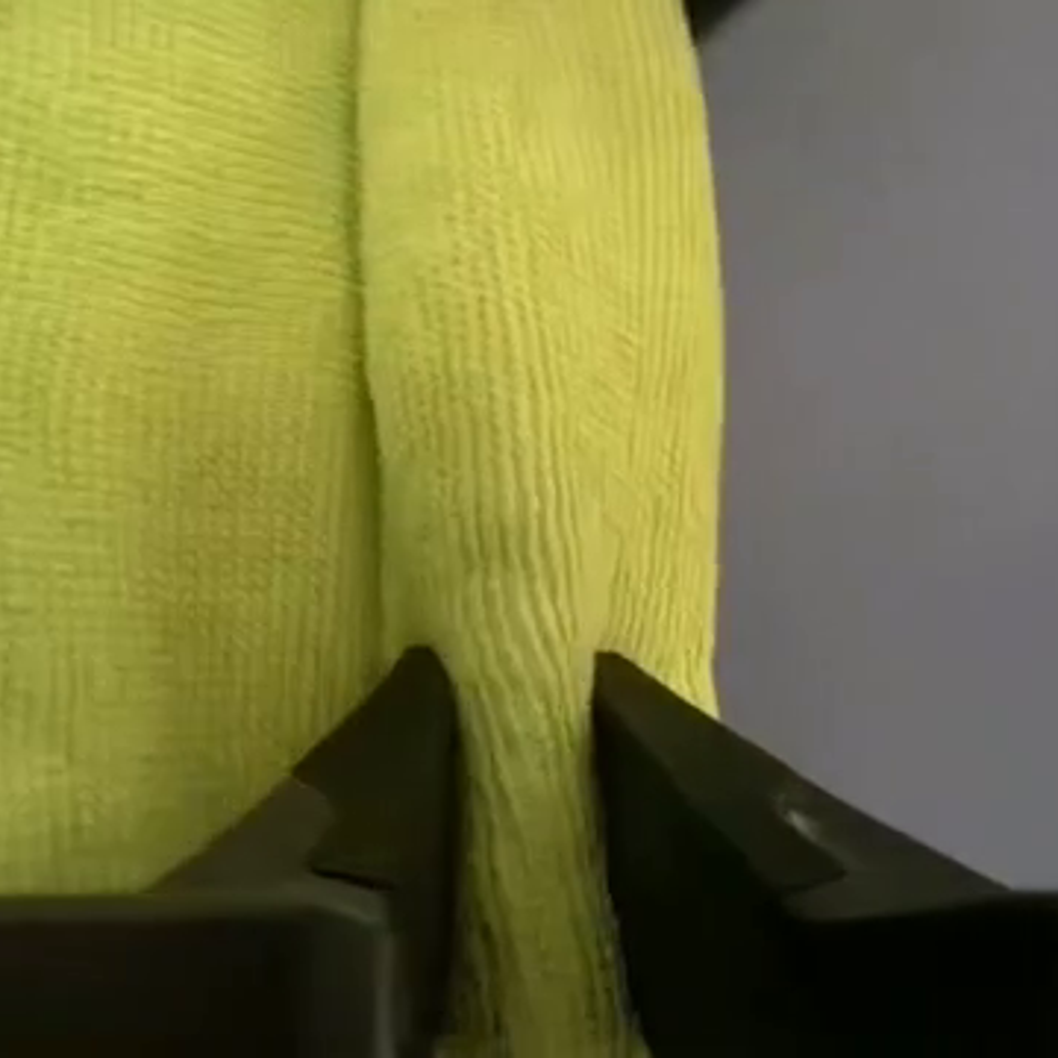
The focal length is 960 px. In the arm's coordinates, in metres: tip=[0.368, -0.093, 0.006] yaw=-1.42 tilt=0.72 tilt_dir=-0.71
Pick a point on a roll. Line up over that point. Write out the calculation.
Roll: at (515, 809)
Spot straight below the gripper: (448, 697)
Offset right in the image ≈ -0.012 m, ignoring height (the point only appears right of the landing spot because of the viewpoint)
Offset up in the image ≈ -0.008 m
Image right, in the arm's axes = (cos(yaw), sin(yaw)) = (cos(-1.42), sin(-1.42)) = (0.150, -0.989)
Image up, in the arm's axes = (-sin(yaw), cos(yaw)) = (0.989, 0.150)
Move = offset right · image right + offset up · image up = -0.012 · (0.150, -0.989) + (-0.008) · (0.989, 0.150) = (-0.010, 0.011) m
Goal = tip + move = (0.368, -0.093) + (-0.010, 0.011) = (0.358, -0.082) m
Length of the move = √((-0.010)² + 0.011²) = 0.015 m
Lined up to begin with (within 0.02 m)? 0.015 < 0.02, so yes
